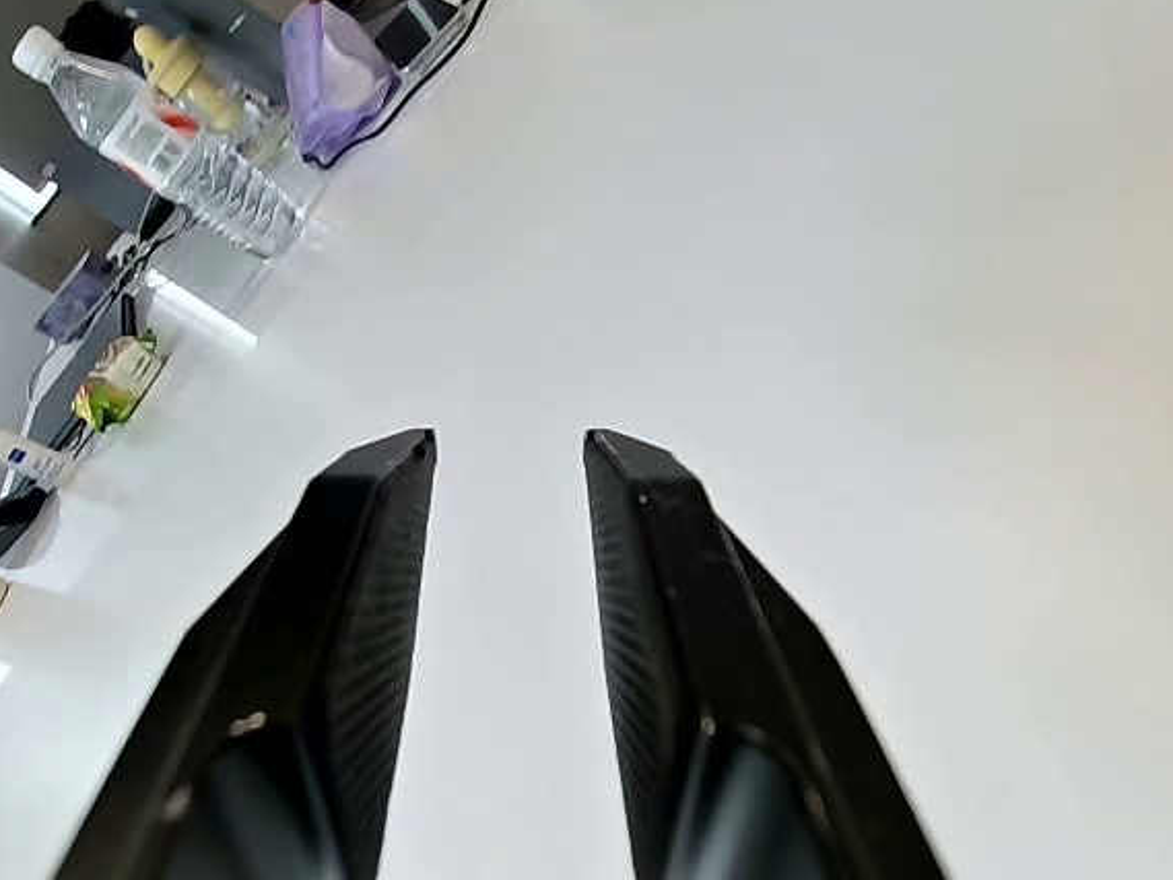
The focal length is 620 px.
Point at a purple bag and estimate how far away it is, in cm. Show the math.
Pixel: (334, 77)
Edges: (288, 106), (370, 39)
Size in pixels = sqrt((370 - 288)**2 + (106 - 39)**2) = 106 px
True size ~ 10.9 cm
Depth = focal length * true size / size in pixels = 620 * 10.9 / 106 = 63.8 cm
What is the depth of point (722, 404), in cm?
19.0
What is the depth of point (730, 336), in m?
0.201
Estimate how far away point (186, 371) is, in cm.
58.7
